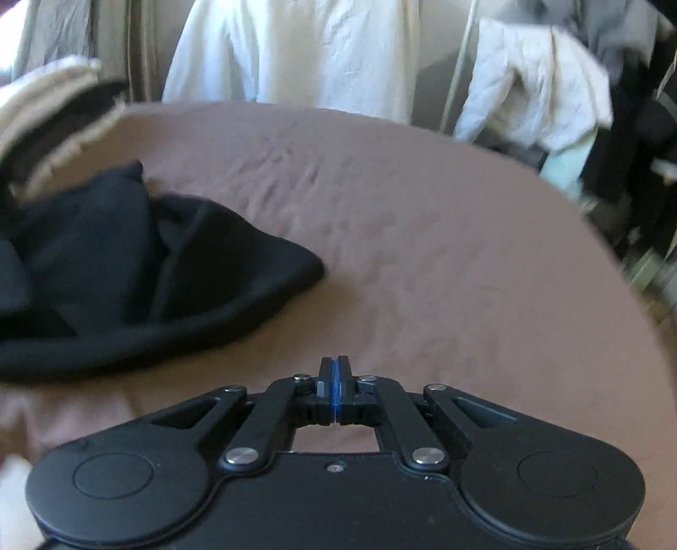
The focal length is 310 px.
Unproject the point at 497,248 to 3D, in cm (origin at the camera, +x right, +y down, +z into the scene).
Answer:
(20.8, -5.9, 37.3)

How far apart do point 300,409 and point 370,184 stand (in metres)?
0.38

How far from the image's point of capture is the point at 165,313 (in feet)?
0.70

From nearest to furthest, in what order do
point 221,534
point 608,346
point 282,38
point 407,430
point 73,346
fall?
point 221,534 → point 407,430 → point 73,346 → point 608,346 → point 282,38

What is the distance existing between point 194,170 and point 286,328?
29.8cm

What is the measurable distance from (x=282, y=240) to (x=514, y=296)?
0.26 metres

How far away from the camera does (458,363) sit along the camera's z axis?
250mm

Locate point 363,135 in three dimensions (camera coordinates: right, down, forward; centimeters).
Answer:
(5.1, -30.3, 55.6)

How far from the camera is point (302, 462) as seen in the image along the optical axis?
0.185 feet

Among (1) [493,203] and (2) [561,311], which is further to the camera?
(1) [493,203]

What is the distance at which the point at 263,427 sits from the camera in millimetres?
68

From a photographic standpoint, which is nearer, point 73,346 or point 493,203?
point 73,346

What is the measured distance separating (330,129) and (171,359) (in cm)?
51.1

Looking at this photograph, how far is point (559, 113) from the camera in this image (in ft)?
2.64

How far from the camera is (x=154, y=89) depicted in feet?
3.16

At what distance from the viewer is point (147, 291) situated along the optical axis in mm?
228

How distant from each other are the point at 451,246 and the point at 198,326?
0.28m

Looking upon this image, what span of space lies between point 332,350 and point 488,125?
106.8 cm

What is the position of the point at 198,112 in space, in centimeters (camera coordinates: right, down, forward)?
(-31.0, -40.7, 58.2)

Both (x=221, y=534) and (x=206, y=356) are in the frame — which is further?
(x=206, y=356)

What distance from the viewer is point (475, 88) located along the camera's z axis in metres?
0.83

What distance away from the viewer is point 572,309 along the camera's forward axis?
317 mm

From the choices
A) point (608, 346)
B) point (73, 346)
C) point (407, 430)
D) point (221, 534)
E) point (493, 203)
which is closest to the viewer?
point (221, 534)
